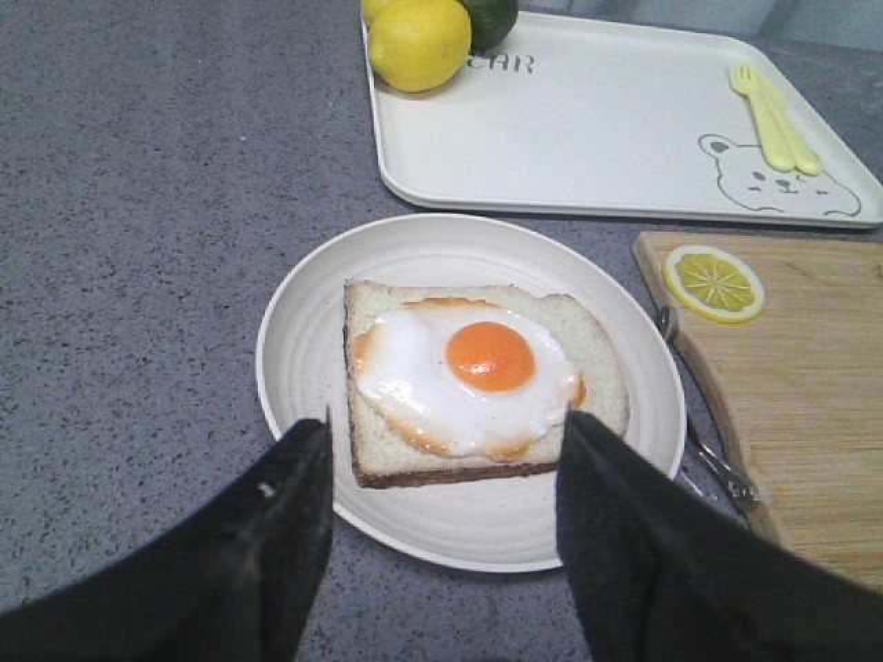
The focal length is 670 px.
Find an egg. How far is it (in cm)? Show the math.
Pixel: (469, 371)
Opposite edges: (398, 307), (533, 442)
Size in the image = sqrt((533 - 398)^2 + (442 - 307)^2) = 191 px
Physical size ≈ 9.0 cm
Depth = focal length * physical size / size in the image = 670 * 9.0 / 191 = 31.6 cm
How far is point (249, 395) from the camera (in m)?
0.312
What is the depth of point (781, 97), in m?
0.597
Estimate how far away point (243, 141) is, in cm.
43.6
